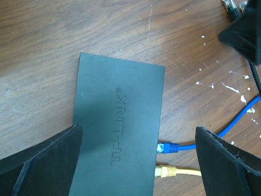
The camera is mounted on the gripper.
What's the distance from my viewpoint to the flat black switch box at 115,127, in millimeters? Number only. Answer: 237
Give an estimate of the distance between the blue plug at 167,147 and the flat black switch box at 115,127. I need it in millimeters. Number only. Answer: 75
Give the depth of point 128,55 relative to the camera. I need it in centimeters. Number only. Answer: 26.7
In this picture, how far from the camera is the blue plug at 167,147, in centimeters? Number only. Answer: 26.2
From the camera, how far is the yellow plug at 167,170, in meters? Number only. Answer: 0.262
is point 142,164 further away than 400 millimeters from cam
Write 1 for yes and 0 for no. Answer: 0
